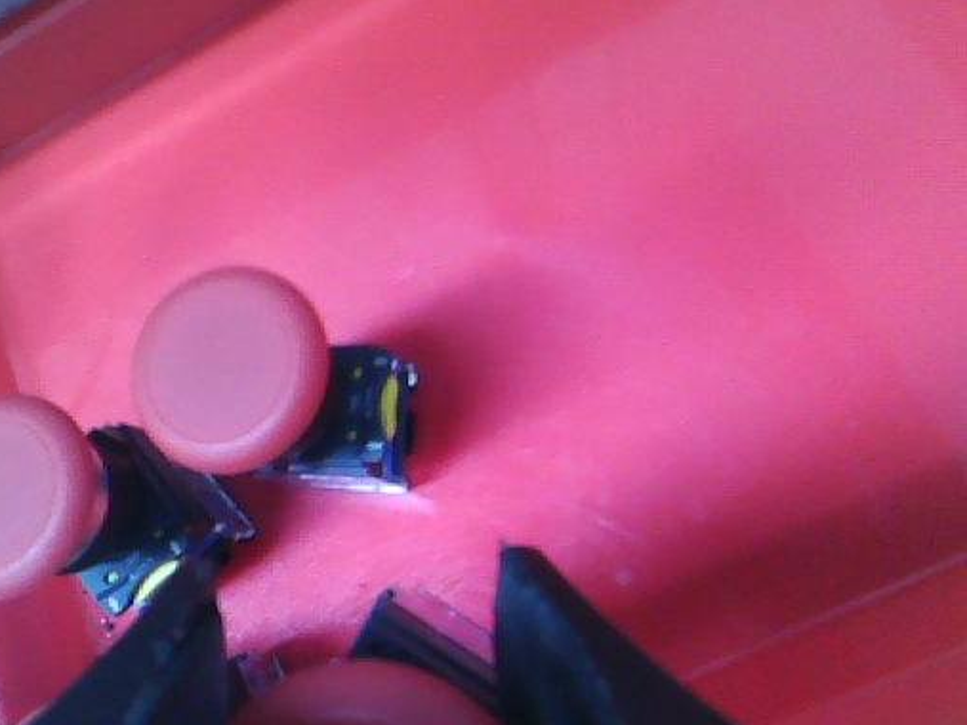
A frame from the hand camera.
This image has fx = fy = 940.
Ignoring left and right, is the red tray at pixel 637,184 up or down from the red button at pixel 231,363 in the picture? up
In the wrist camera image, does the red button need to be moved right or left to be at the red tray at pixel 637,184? right
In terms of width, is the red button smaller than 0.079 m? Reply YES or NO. YES
